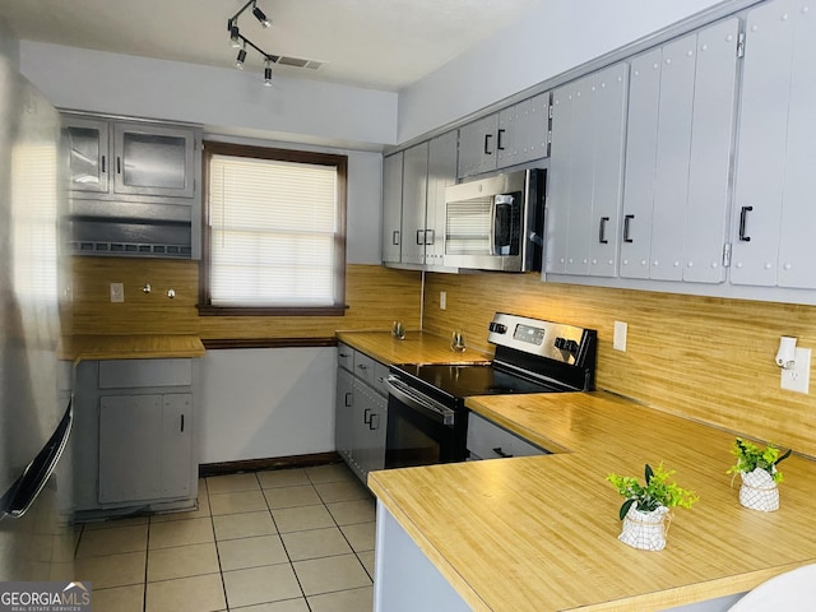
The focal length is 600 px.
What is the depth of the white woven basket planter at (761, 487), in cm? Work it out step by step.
Endpoints: (759, 468), (759, 511)
Actual span: about 10.3 cm
Span in pixels = 511 - 468 = 43 px
Distance from the camera = focal length * actual span / span in pixels = 600 * 10.3 / 43 = 143.7 cm
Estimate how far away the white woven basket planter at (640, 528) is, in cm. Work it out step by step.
Endpoints: (621, 527), (668, 527)
Actual span: about 9.4 cm
Span in pixels = 668 - 621 = 47 px
Distance from the camera = focal length * actual span / span in pixels = 600 * 9.4 / 47 = 120.0 cm
